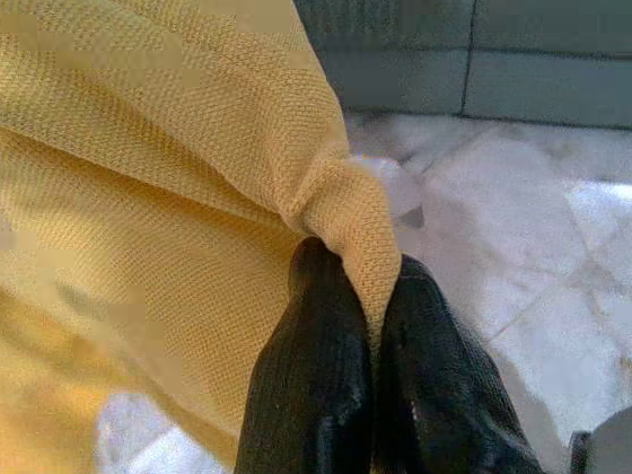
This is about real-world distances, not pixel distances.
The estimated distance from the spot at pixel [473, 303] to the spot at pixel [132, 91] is eighty centimetres.
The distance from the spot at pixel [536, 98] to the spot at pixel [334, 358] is one hundred centimetres.
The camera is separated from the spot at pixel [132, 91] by eight centimetres.
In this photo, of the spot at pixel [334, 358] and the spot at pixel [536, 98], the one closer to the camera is the spot at pixel [334, 358].
